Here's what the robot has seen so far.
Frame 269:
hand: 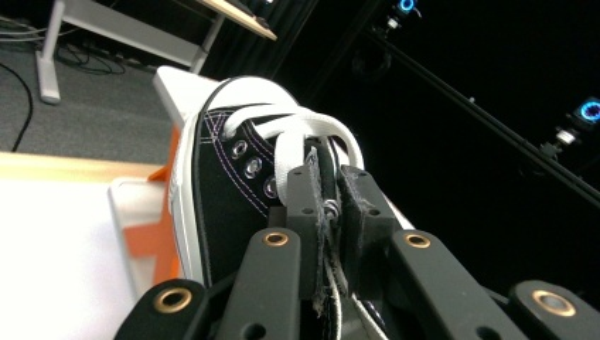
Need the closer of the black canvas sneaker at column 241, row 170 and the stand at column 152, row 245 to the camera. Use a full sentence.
Comparing the black canvas sneaker at column 241, row 170 with the stand at column 152, row 245, the nearer to the camera is the black canvas sneaker.
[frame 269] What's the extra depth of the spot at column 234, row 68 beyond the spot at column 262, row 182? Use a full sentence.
The spot at column 234, row 68 is farther from the camera than the spot at column 262, row 182 by 238.9 cm.
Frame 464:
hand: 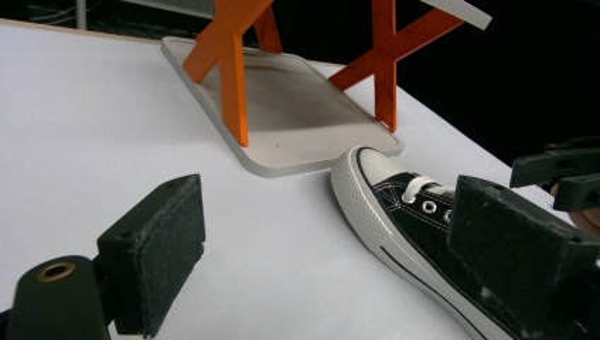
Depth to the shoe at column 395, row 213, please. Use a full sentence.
The distance from the camera to the shoe at column 395, row 213 is 23.1 cm.
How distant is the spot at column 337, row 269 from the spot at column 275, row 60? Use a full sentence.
A straight line from the spot at column 275, row 60 to the spot at column 337, row 269 would be 35.9 cm long.
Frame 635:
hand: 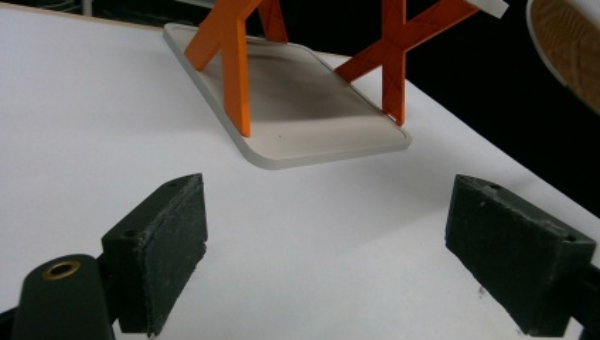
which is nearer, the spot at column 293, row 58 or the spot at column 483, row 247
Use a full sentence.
Of the spot at column 483, row 247 and the spot at column 293, row 58, the one nearer the lens is the spot at column 483, row 247.
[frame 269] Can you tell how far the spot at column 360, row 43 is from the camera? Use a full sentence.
The camera is separated from the spot at column 360, row 43 by 156.2 cm.
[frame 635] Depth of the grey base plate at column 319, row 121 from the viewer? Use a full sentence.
The distance from the camera to the grey base plate at column 319, row 121 is 33.7 cm.
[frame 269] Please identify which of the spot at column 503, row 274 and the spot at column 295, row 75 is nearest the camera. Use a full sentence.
Of the spot at column 503, row 274 and the spot at column 295, row 75, the shallower in depth is the spot at column 503, row 274.
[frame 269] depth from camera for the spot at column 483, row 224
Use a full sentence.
From where the picture was taken, the spot at column 483, row 224 is about 120.1 cm away.
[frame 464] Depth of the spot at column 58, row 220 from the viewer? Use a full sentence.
The spot at column 58, row 220 lies at roughly 17.0 cm from the camera.
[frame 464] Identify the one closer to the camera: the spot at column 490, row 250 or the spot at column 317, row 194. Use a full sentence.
Of the spot at column 490, row 250 and the spot at column 317, row 194, the shallower in depth is the spot at column 490, row 250.
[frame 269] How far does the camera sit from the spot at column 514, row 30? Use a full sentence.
The z-distance from the camera to the spot at column 514, row 30 is 115.6 cm.
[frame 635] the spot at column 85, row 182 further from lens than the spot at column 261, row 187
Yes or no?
No
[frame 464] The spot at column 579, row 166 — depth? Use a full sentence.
Along the camera's viewing axis, the spot at column 579, row 166 is 25.3 cm out.
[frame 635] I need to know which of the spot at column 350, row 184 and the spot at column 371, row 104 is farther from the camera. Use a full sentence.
Of the spot at column 350, row 184 and the spot at column 371, row 104, the more remote from the camera is the spot at column 371, row 104.
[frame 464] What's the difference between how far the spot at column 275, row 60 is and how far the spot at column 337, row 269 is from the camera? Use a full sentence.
The extra depth of the spot at column 275, row 60 over the spot at column 337, row 269 is 25.9 cm.
